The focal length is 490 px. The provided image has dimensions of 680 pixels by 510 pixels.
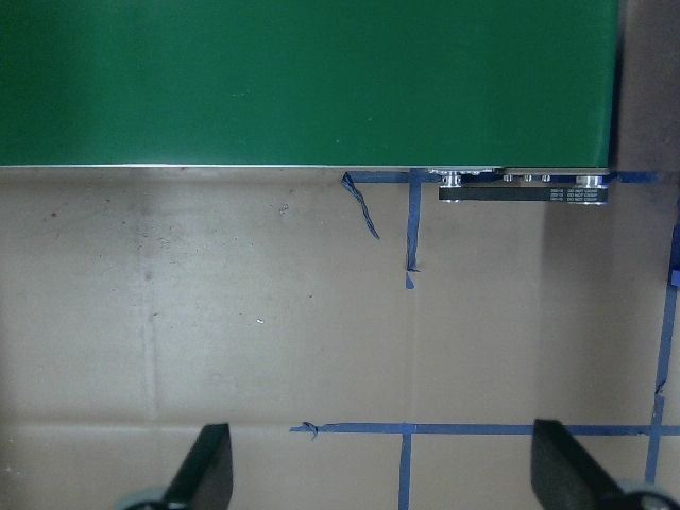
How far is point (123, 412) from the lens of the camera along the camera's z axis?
480 mm

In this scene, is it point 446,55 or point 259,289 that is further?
point 259,289

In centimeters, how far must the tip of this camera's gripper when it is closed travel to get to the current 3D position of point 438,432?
34.6

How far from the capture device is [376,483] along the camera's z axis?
0.49 m

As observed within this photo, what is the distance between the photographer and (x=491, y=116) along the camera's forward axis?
1.193ft

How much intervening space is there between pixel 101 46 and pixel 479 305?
1.234ft

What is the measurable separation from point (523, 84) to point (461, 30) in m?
0.06

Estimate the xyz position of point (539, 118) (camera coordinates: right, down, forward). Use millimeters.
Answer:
(145, -101, 363)

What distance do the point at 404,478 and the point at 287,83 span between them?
380mm

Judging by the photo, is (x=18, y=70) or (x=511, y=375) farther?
(x=511, y=375)

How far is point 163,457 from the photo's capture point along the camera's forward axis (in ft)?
1.60

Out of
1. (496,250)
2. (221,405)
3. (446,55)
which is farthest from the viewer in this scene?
(221,405)

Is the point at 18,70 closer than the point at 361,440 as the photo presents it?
Yes

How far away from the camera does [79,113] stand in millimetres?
370

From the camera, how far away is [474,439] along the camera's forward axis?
0.48 meters

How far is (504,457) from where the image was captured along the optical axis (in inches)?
18.86

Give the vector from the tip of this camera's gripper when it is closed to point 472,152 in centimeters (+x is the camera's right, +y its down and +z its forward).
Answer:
(8.5, -13.4, 20.7)

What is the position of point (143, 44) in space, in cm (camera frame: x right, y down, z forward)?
(-14.5, -15.5, 36.2)

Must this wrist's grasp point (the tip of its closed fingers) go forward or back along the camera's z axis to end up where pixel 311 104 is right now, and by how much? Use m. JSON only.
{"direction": "forward", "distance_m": 0.205}

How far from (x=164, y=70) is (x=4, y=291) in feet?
0.89

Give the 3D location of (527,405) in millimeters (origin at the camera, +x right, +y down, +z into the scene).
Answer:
(176, 143, 470)

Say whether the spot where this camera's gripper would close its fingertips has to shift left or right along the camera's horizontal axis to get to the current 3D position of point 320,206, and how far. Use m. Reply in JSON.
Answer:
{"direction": "left", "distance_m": 0.031}

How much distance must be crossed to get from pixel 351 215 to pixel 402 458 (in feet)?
0.80

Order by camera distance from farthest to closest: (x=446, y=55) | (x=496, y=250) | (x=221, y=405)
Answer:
(x=221, y=405)
(x=496, y=250)
(x=446, y=55)

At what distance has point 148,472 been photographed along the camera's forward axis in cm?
49.0

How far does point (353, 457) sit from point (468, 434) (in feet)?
0.37

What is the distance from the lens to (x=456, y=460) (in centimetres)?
48.1
